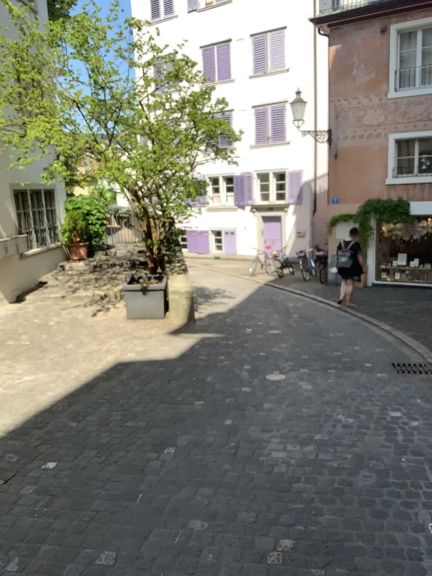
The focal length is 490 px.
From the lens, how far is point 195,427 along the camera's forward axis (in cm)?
367

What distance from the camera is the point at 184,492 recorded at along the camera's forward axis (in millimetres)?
2760

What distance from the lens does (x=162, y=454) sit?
10.6 feet

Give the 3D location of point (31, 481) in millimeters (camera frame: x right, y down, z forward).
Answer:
(-1134, 1194, 2971)

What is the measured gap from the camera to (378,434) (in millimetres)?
3424

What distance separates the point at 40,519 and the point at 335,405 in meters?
2.41

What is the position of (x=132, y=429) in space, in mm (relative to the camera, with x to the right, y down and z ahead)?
(-636, 1084, 3670)

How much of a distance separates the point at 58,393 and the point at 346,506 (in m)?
2.97

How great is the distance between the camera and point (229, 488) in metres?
2.79

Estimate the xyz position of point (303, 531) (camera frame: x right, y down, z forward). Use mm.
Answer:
(421, 1186, 2354)

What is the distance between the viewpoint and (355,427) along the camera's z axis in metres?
3.55

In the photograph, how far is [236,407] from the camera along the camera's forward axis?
4059 millimetres

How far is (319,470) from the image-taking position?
2.94 meters

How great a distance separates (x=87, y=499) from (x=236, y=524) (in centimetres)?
88

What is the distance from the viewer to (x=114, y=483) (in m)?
2.89
